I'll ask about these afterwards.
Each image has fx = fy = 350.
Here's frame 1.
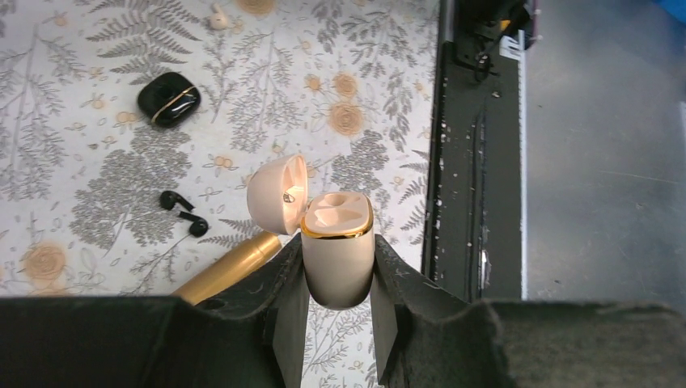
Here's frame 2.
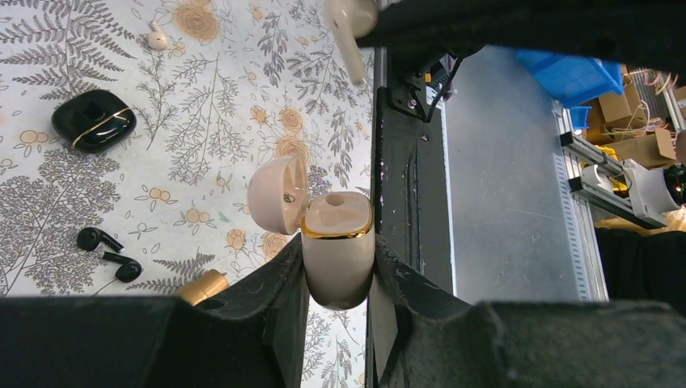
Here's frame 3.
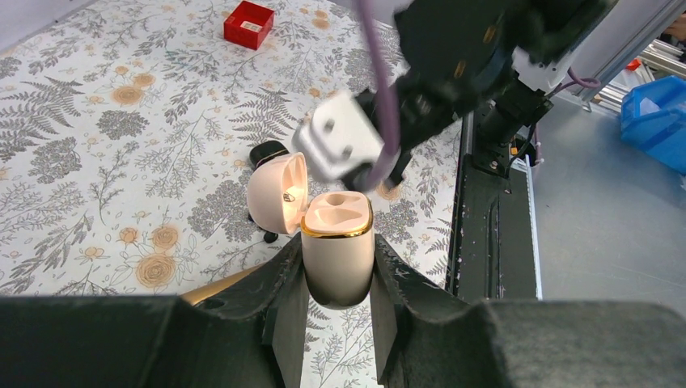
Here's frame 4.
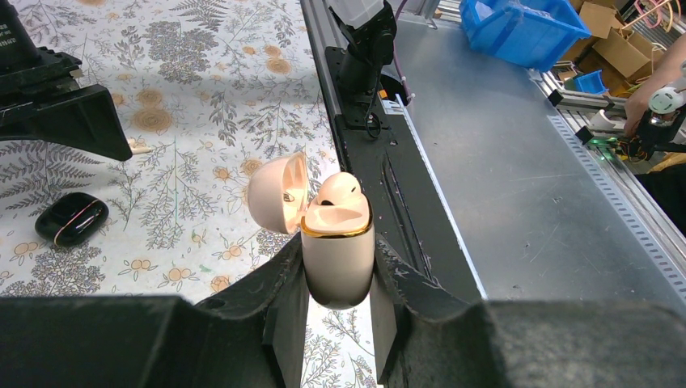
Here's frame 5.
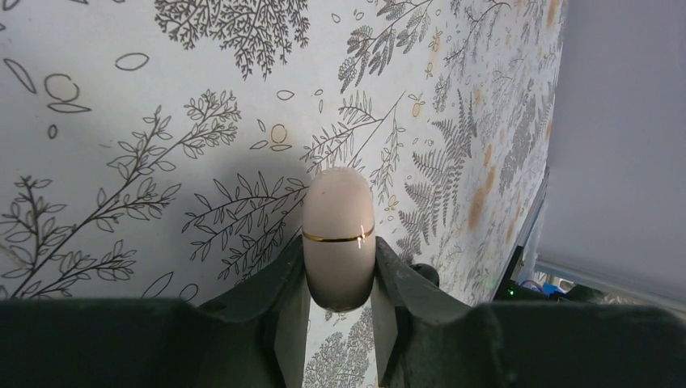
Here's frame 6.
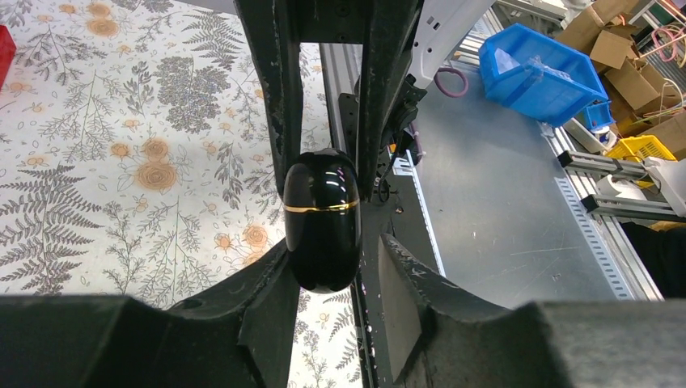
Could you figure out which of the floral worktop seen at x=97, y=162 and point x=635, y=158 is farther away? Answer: point x=635, y=158
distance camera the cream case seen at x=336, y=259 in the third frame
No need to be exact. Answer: ~4 in
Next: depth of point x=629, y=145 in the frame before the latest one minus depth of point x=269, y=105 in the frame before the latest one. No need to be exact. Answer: ~19 in
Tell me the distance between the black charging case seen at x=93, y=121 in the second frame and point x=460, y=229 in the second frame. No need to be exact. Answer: ~18 in
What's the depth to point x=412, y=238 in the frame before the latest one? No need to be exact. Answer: ~10 in
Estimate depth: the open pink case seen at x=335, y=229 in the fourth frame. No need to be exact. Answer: ~4 in
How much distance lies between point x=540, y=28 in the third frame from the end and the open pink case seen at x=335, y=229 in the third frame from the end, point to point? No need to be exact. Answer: ~33 in
